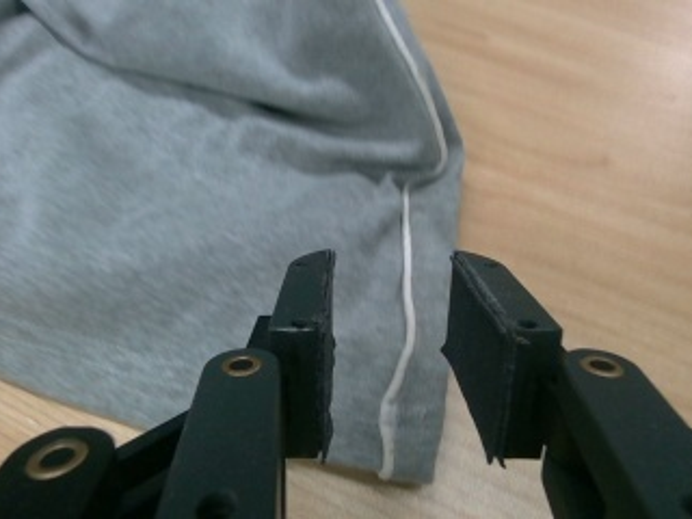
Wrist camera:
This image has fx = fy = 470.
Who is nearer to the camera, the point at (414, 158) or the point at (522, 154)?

That would be the point at (414, 158).

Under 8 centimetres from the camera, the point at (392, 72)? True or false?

False.

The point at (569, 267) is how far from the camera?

It's 17.5 centimetres away.

